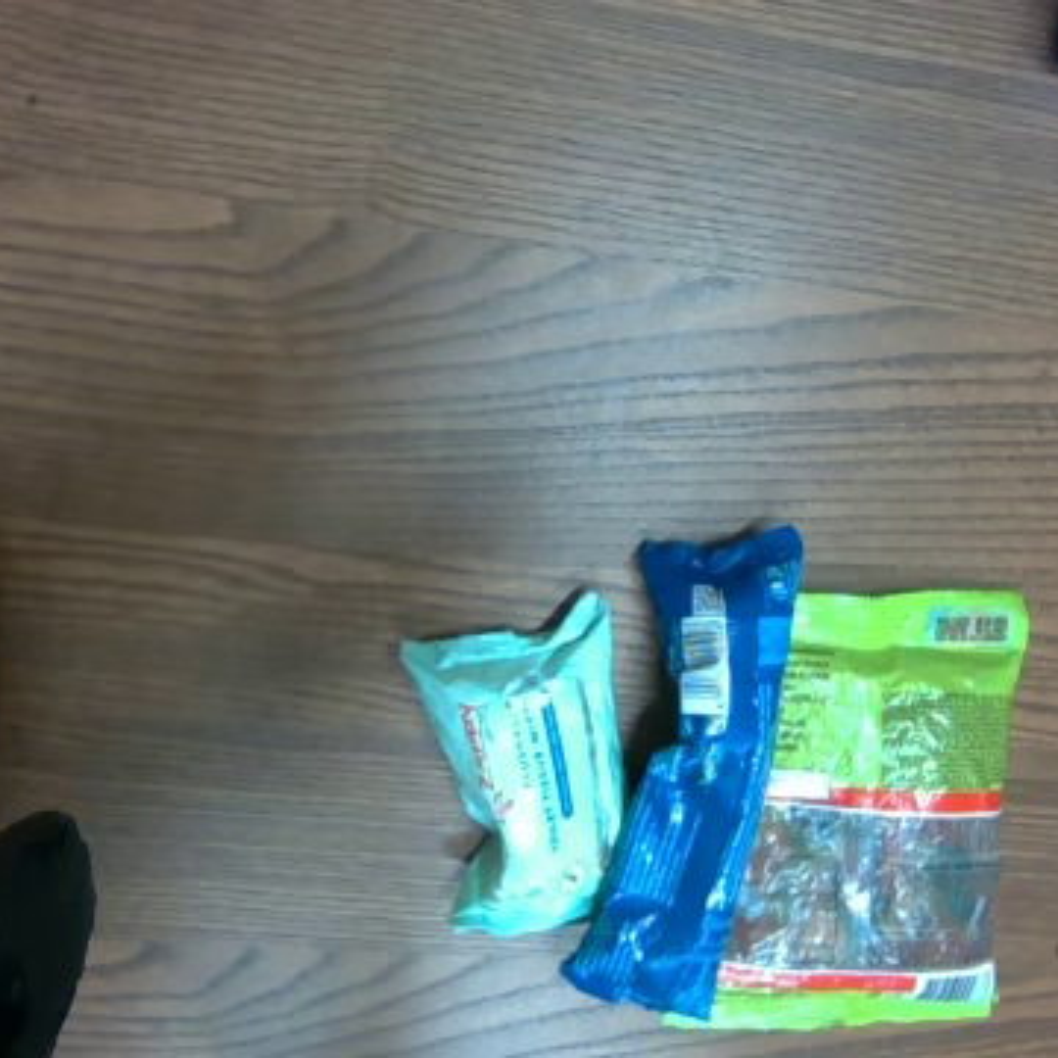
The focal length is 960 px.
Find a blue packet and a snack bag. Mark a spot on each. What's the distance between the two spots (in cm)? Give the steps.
Blue packet: at (724, 586), depth ≈ 35.2 cm
Snack bag: at (512, 689), depth ≈ 34.1 cm
Offset across the image ≈ 8.5 cm
Depth offset = 35.2 − 34.1 = 1.1 cm
Total distance = √(offset across the image² + depth offset²) = √(8.5² + 1.1²) = 8.6 cm
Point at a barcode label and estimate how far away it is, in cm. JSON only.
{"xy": [944, 985], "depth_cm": 38.8}
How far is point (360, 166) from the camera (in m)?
0.344
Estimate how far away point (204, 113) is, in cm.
33.5
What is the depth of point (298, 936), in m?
0.378
